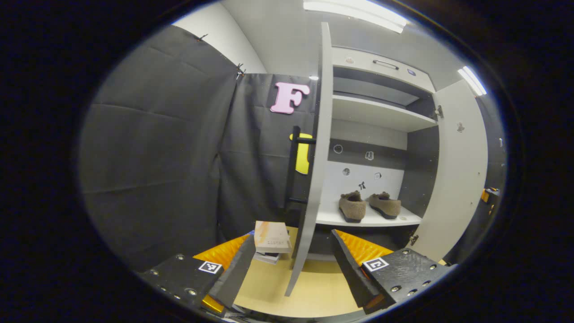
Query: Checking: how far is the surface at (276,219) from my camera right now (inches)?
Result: approximately 40.6in
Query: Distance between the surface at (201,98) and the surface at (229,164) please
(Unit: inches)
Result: approximately 22.5in
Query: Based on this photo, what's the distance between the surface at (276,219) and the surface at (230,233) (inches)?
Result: approximately 17.0in
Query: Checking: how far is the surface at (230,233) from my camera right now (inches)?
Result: approximately 40.1in
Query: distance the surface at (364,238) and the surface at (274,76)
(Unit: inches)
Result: approximately 59.5in
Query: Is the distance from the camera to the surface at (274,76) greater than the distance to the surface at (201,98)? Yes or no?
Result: yes
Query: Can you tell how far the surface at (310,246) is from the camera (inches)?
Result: approximately 19.9in
